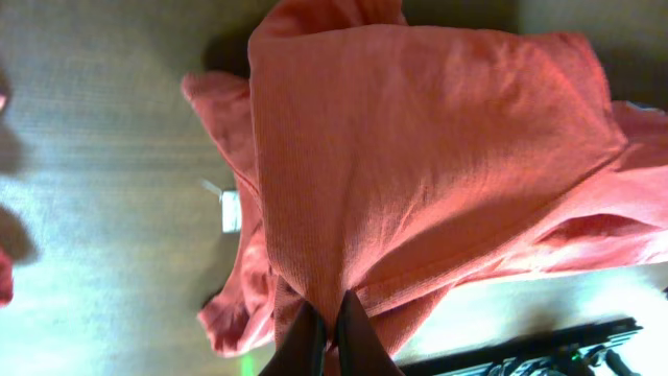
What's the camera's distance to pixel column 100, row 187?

183 millimetres or so.

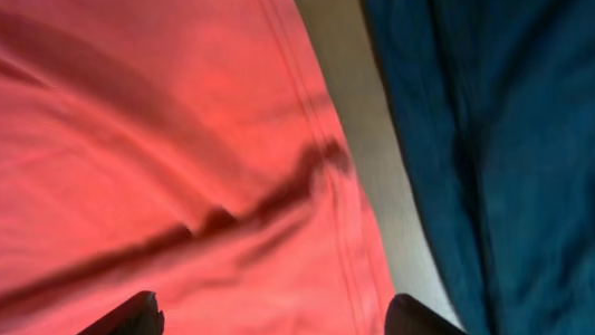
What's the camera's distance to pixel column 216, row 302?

264 millimetres or so.

